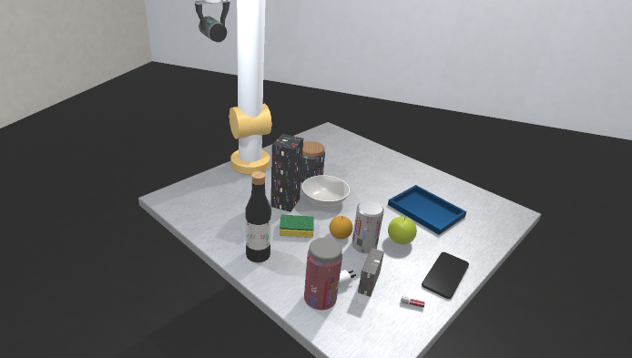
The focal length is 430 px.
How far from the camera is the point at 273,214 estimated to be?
1223 millimetres

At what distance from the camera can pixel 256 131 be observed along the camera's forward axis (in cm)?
133.6

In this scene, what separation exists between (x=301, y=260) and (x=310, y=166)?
35.4cm

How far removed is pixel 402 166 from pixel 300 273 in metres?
0.645

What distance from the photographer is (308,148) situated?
1.334m

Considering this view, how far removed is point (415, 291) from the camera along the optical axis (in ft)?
3.324

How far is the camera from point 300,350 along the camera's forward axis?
170.8 cm

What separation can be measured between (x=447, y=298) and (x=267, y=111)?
738 millimetres

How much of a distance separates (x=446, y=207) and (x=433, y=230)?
0.135 metres

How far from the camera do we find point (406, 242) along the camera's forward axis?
1126 mm

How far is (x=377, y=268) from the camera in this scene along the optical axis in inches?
38.15

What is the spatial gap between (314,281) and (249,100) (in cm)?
61.7

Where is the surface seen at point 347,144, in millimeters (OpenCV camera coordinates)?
(117, -129, 1627)

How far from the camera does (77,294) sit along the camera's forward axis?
1854mm

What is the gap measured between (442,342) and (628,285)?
1091 mm

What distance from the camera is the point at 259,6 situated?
1142 mm

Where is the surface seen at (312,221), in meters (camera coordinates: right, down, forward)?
(-0.008, 0.114, 1.161)

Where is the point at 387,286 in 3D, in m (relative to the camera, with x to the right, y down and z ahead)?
(0.166, 0.250, 1.018)
